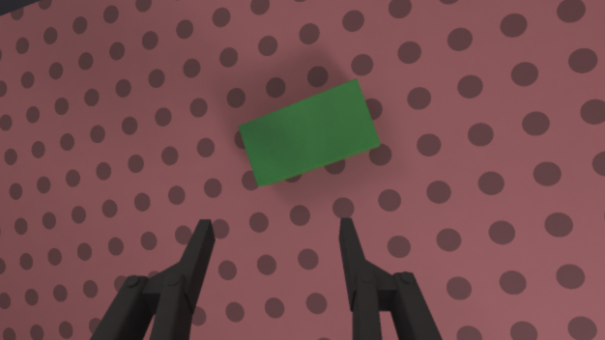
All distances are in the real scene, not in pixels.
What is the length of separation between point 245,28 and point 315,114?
0.09m

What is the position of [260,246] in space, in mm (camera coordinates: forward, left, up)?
(219, 31, -56)

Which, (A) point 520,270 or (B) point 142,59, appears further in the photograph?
(B) point 142,59

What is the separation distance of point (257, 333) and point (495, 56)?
24.8cm

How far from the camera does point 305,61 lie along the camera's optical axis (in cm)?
21.3

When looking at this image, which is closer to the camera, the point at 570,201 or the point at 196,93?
the point at 570,201

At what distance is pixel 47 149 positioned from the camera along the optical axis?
0.26 metres

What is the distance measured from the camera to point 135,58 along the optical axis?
241 millimetres

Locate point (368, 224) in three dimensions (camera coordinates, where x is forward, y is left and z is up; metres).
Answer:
(0.204, -0.045, -0.037)

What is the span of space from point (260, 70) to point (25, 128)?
221 mm

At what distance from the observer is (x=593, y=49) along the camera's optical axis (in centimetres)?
17.7

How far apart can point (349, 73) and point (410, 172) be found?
7.9cm

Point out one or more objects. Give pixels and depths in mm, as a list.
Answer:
- block (309, 134): 187 mm

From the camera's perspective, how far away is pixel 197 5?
0.756ft

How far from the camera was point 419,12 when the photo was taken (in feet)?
0.65

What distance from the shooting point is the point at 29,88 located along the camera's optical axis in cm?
26.3

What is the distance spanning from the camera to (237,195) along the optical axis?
0.22 meters
